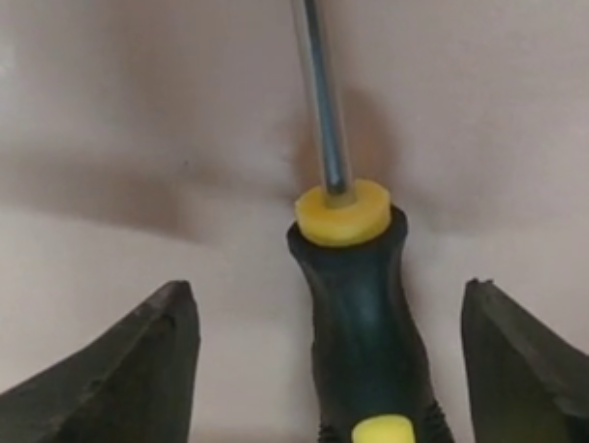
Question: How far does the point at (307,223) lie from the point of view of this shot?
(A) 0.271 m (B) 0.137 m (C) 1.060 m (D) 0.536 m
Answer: B

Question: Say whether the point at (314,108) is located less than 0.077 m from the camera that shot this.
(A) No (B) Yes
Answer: A

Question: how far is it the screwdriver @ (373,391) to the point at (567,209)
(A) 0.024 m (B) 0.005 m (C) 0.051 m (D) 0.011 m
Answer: C

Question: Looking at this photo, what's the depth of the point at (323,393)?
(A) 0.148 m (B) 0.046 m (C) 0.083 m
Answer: A

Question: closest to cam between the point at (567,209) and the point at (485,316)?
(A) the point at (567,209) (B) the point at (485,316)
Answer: B

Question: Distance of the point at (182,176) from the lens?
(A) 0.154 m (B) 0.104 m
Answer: A

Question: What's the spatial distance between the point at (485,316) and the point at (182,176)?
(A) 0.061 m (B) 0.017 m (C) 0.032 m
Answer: A

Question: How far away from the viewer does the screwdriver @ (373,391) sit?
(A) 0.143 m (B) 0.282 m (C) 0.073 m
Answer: A

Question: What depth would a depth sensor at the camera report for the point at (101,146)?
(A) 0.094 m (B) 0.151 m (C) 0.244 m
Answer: B

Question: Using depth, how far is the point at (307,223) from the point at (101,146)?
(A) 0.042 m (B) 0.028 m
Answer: A

